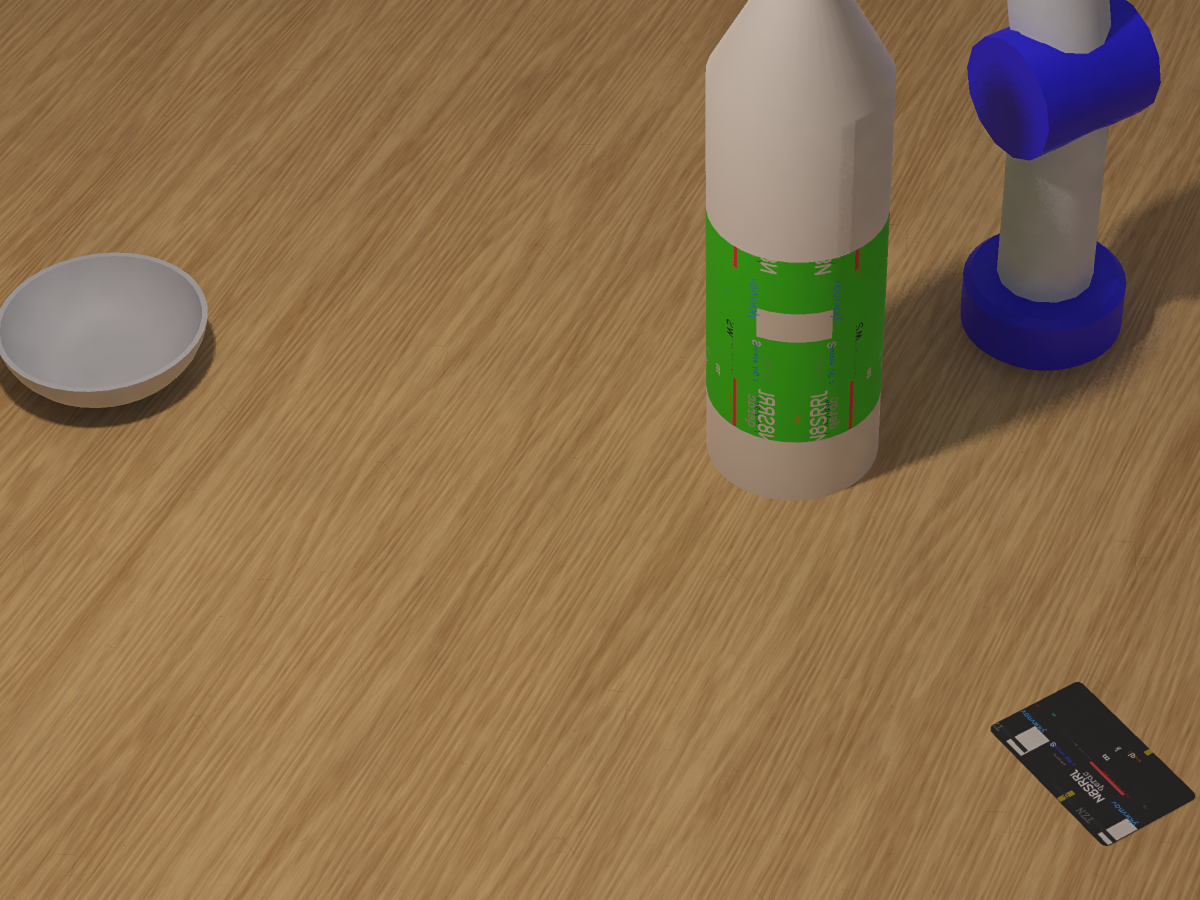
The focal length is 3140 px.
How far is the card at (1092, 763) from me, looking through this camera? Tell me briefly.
Approximately 1.44m.
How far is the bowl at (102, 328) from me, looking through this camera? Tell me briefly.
Approximately 1.68m.
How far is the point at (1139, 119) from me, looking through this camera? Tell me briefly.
Approximately 1.80m.
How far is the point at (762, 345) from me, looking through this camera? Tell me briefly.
Approximately 1.51m.
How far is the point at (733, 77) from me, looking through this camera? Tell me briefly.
Approximately 1.43m.
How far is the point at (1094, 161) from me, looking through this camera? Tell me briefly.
Approximately 1.57m.
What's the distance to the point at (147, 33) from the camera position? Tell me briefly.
Close to 1.88m.
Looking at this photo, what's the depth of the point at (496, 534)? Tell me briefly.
The point at (496, 534) sits about 1.56m away.
